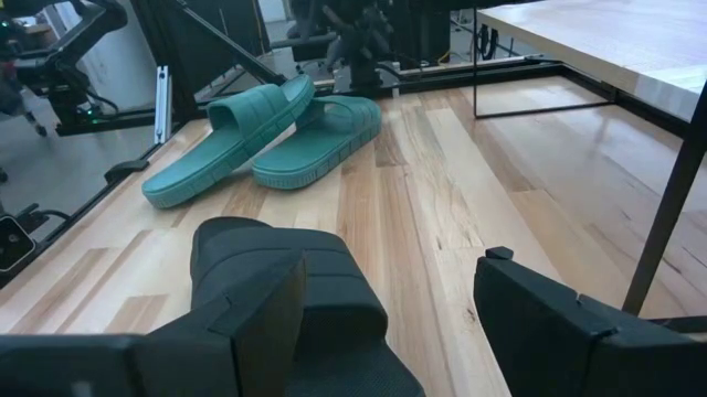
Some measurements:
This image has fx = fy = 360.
Between the point at (x=21, y=141) and the point at (x=641, y=54), which is nearer the lens? Tell me briefly. The point at (x=641, y=54) is in front.
distance from camera to the point at (x=169, y=34)? Tell me briefly. Roughly 63.7 cm from the viewpoint.
The point at (x=649, y=223) is how far from the camera? Tell me briefly. 30.8 cm from the camera.
